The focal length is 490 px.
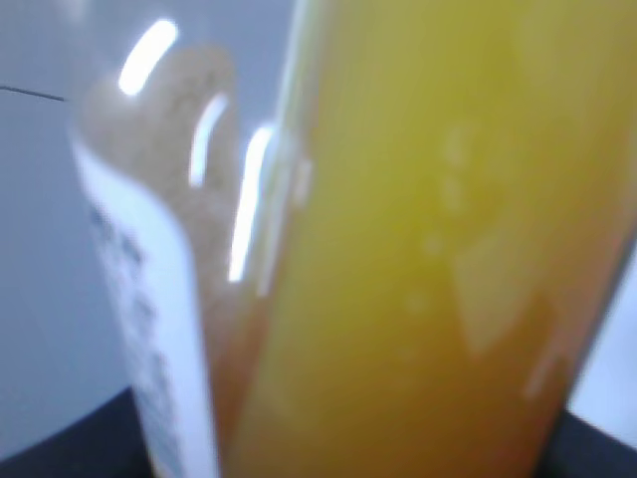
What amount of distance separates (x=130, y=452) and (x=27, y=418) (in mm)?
338

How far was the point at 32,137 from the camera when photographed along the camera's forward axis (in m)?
0.337

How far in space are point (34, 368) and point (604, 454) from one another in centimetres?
38.1

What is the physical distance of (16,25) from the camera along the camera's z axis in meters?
0.316

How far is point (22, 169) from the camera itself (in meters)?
0.340

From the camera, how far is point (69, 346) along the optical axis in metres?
0.355

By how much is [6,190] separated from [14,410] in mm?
151

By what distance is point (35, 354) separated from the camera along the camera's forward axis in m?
0.353

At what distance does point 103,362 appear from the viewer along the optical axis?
0.354 metres

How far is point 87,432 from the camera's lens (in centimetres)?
7.2

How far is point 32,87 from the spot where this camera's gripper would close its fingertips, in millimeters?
311

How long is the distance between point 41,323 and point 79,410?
0.224 ft

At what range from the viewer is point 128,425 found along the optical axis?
0.242ft

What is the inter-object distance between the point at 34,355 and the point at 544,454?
375 millimetres

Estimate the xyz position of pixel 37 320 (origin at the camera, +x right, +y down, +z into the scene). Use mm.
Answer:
(-204, 68, 355)

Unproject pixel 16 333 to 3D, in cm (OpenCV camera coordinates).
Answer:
(-21.8, 7.7, 35.2)

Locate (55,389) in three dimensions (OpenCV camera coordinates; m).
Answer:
(-0.187, 0.116, 0.346)

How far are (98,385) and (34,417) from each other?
0.043 meters

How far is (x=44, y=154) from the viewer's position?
34.0 centimetres
